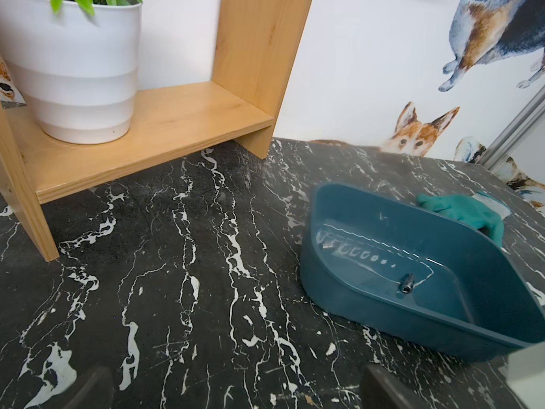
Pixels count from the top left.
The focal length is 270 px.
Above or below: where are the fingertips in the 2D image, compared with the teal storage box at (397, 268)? below
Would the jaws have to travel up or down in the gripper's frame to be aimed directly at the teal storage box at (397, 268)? down
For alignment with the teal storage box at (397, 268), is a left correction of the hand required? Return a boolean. false
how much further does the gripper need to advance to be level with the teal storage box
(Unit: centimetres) 23.1 cm
